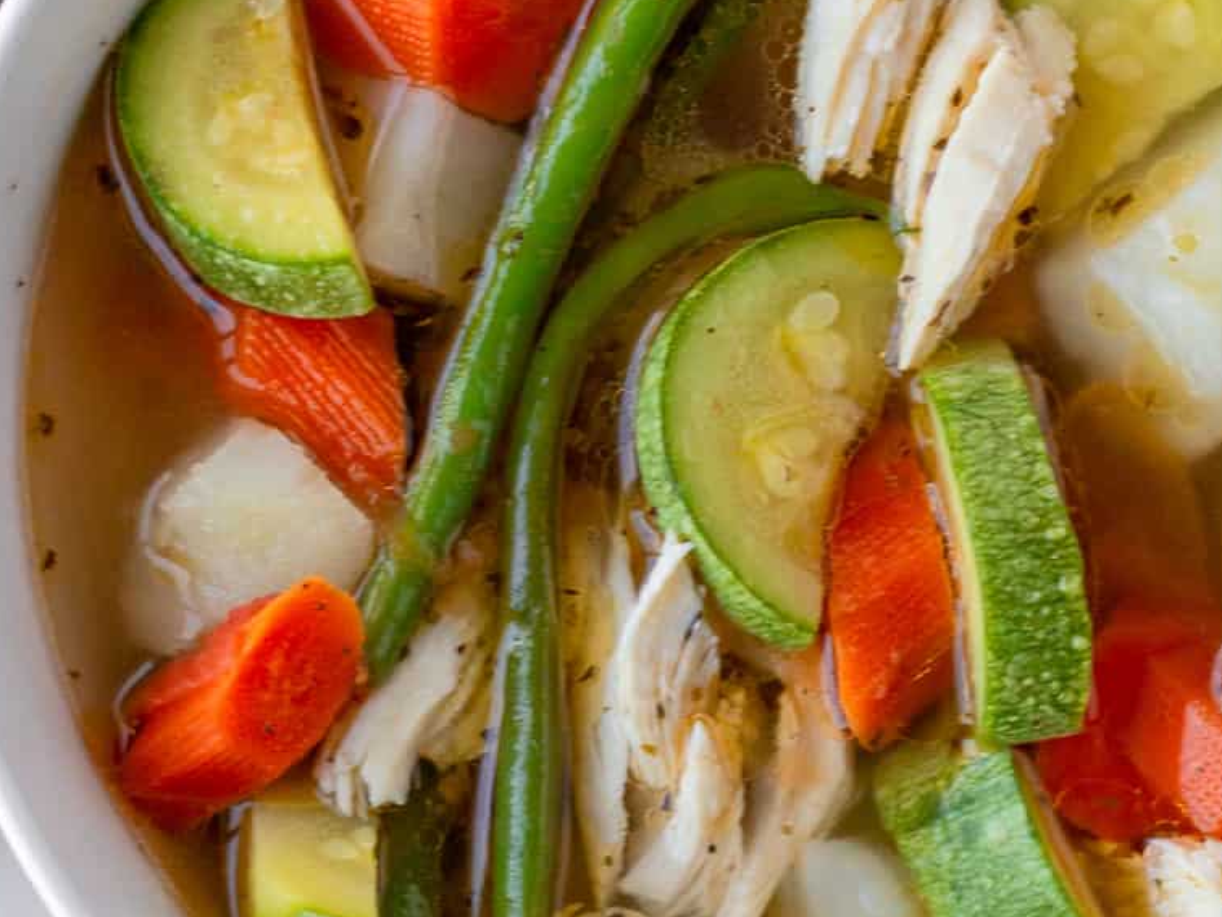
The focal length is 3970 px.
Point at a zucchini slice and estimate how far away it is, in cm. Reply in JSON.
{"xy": [769, 412], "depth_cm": 39.7}
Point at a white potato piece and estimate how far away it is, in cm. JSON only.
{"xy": [1203, 265], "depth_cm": 40.5}
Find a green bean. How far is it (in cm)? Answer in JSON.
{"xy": [625, 84], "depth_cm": 39.6}
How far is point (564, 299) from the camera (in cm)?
40.3
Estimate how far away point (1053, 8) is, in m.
0.404
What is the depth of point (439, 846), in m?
0.404
